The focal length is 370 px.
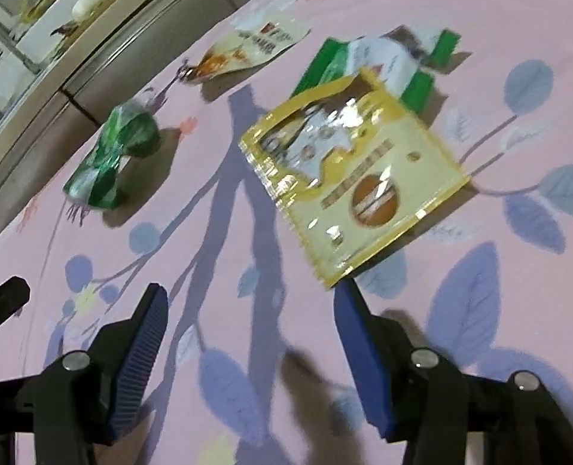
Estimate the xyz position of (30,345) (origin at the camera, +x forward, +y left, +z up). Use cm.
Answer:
(28.8, 25.0, -12.0)

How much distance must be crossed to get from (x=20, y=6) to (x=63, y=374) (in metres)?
1.42

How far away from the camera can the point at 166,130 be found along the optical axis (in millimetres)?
334

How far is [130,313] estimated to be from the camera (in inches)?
8.90

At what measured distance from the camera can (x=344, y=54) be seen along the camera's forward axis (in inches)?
7.92

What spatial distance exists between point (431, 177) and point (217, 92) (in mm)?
234

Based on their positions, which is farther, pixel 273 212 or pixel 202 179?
pixel 202 179

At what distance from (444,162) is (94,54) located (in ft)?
2.30

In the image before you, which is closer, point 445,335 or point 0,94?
point 445,335

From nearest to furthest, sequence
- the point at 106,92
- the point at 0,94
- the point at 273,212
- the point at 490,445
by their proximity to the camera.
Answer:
the point at 490,445
the point at 273,212
the point at 106,92
the point at 0,94

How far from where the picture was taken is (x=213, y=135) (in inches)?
10.82

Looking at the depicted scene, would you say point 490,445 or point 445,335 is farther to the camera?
point 445,335

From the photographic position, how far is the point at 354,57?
196 mm

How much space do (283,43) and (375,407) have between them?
0.30 metres

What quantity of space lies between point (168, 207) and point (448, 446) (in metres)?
0.24

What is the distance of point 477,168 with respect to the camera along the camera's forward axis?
14.5 centimetres

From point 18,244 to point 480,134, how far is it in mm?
619

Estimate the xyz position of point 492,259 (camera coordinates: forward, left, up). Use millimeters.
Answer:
(126, -80, -12)

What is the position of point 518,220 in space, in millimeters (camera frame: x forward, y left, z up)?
(125, -92, 2)

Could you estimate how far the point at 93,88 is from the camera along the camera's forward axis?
2.033ft

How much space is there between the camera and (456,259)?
0.14 m

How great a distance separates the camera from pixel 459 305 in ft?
0.41

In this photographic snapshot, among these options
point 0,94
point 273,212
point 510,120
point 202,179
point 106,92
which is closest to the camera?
point 510,120
